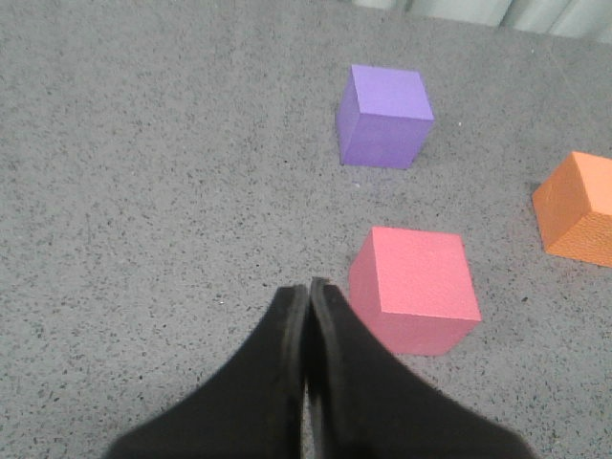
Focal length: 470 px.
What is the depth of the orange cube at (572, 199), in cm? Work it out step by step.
True span ≈ 8.4 cm
Edges: (572, 152), (572, 257)
Apparent span = 257 − 152 = 105 px
Depth = focal length × true span ÷ apparent span = 470 × 8.4 ÷ 105 = 37.6 cm
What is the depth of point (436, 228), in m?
0.379
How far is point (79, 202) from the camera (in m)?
0.335
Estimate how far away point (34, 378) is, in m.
0.261
